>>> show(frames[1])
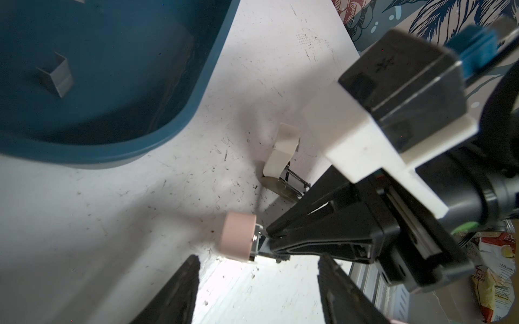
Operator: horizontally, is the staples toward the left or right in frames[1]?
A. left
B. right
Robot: A
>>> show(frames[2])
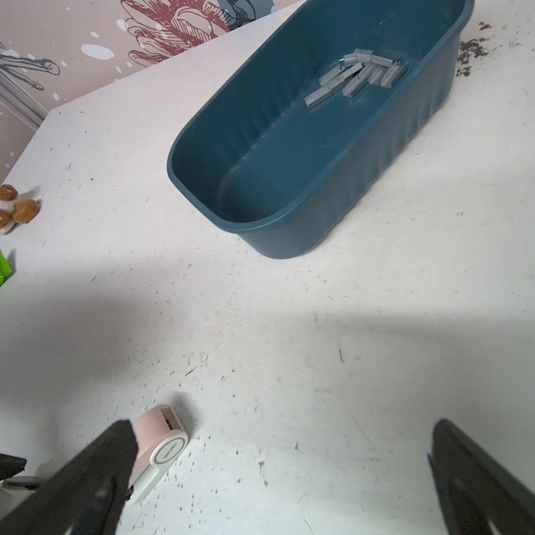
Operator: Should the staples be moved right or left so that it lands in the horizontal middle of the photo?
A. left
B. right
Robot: A
